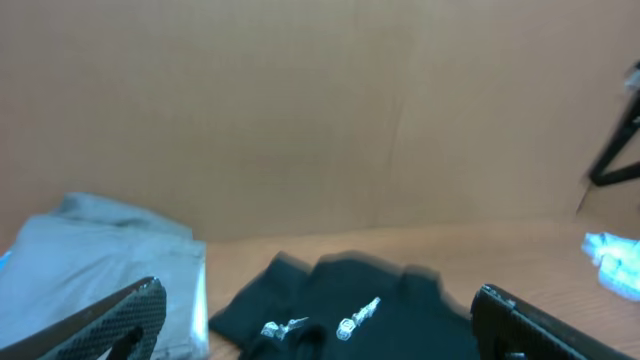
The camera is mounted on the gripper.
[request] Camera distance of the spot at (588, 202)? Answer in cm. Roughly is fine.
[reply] 95
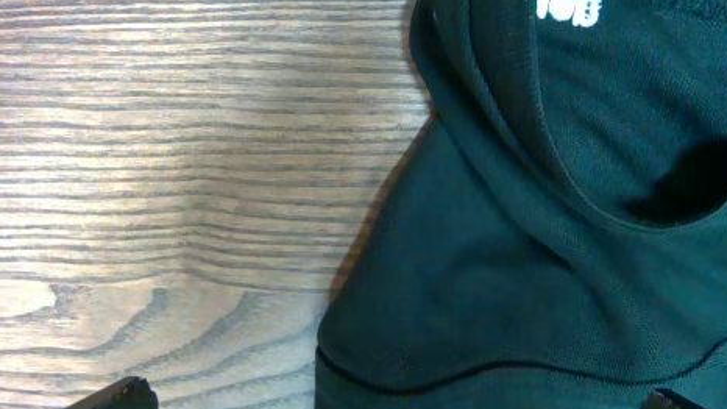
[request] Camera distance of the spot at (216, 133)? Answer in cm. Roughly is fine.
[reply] 16
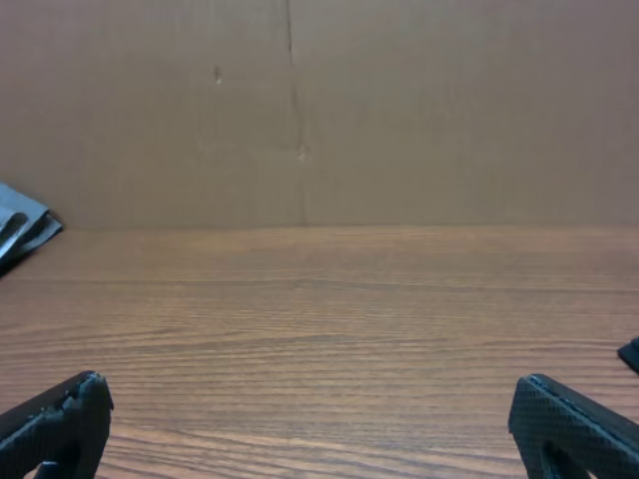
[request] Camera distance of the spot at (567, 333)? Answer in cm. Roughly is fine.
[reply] 39
